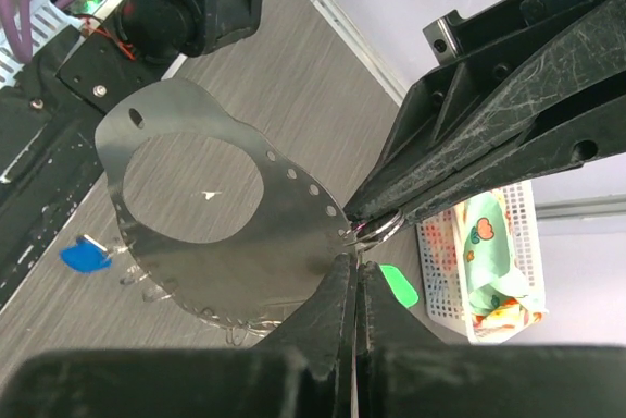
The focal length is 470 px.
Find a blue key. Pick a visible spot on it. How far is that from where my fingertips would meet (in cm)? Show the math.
Where the fingertips would meet: pixel (356, 269), depth ≈ 14.9 cm
Blue key: pixel (85, 256), depth ≈ 41.9 cm
Forward = object depth - fingertip depth = 41.9 - 14.9 = 27.0 cm
Right of the fingertips ≈ -24.9 cm
Down from the fingertips ≈ 2.1 cm
Distance = √(forward² + right² + down²) = √(27.0² + (-24.9)² + 2.1²) = 36.8 cm
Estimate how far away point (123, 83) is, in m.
0.45
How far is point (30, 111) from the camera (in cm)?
40.1
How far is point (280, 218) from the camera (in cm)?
16.6
